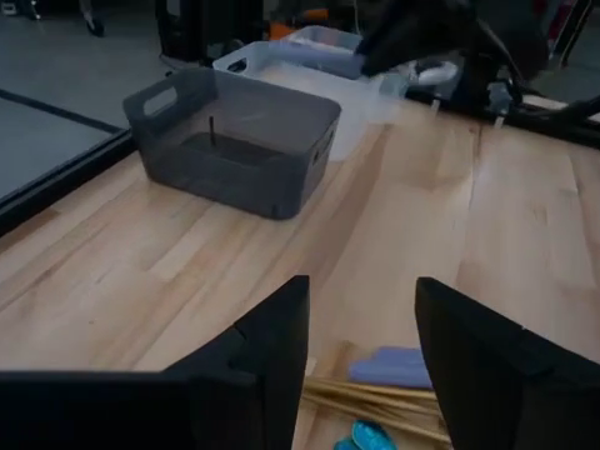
The distance between the lens and the point at [444, 43] is 28cm.
The distance between the lens and the point at [49, 321] is 31cm.
The nearer to the camera, of the point at [68, 191] and the point at [476, 355], is the point at [476, 355].
The distance from the camera to the point at [211, 301] is 33cm.
